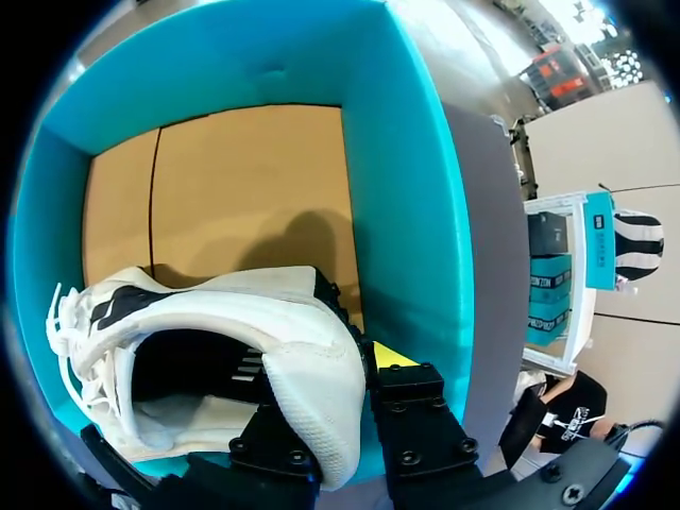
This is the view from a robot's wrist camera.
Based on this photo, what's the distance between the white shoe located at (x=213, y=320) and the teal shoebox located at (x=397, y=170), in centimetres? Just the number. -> 12.0
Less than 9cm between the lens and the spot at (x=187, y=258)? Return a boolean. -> false
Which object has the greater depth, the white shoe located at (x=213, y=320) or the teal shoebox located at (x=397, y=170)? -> teal shoebox
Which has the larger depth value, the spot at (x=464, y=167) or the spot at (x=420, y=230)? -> spot at (x=464, y=167)
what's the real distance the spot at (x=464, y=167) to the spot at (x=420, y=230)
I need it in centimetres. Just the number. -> 21.9
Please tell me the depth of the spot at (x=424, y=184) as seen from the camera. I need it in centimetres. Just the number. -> 9.9
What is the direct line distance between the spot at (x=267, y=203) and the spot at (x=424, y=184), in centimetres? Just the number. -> 14.3
